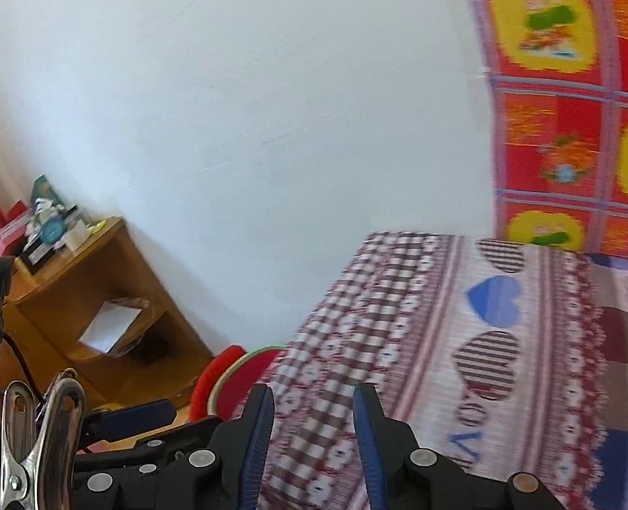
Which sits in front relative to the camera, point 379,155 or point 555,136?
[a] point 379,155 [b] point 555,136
[b]
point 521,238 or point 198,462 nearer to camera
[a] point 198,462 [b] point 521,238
[a]
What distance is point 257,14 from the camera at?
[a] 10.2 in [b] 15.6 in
[b]
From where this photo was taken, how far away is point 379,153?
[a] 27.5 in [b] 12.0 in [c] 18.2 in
[c]
